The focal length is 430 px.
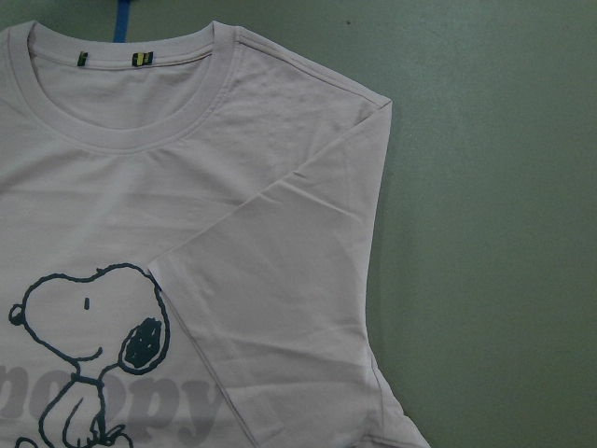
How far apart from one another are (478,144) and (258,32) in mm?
192

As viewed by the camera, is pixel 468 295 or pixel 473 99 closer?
pixel 468 295

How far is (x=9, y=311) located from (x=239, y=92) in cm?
23.8

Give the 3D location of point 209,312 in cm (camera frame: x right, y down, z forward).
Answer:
(-6.5, 6.4, 31.0)

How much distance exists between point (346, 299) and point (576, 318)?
15.8cm

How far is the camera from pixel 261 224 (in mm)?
320

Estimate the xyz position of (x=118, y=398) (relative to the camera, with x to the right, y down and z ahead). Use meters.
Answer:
(-0.128, 0.124, 0.305)

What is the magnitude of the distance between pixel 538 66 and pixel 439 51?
0.075 m

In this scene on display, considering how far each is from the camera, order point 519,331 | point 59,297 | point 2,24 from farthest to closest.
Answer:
1. point 2,24
2. point 59,297
3. point 519,331

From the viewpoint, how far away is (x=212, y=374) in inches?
11.94

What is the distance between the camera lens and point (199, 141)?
1.094 ft

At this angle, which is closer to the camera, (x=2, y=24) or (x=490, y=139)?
(x=490, y=139)

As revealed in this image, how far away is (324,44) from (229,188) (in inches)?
5.37

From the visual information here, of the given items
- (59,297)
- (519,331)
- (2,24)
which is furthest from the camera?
(2,24)

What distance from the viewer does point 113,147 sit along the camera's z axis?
33.7cm

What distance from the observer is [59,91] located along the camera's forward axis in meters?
0.348

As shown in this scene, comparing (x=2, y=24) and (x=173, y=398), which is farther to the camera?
(x=2, y=24)

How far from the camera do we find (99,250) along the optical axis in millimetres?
324

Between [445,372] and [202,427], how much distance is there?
0.562 ft

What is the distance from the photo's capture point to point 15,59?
0.354 meters

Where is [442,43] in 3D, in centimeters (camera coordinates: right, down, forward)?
(11.1, -13.9, 33.4)

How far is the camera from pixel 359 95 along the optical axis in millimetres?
330

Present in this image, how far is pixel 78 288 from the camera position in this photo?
320 millimetres
